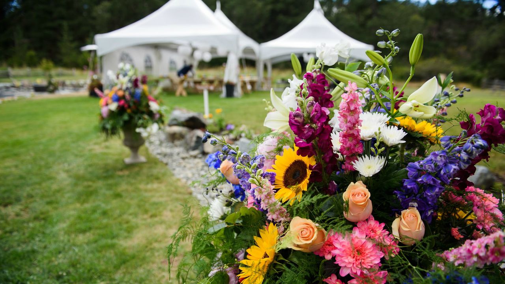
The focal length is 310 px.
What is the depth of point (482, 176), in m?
2.82
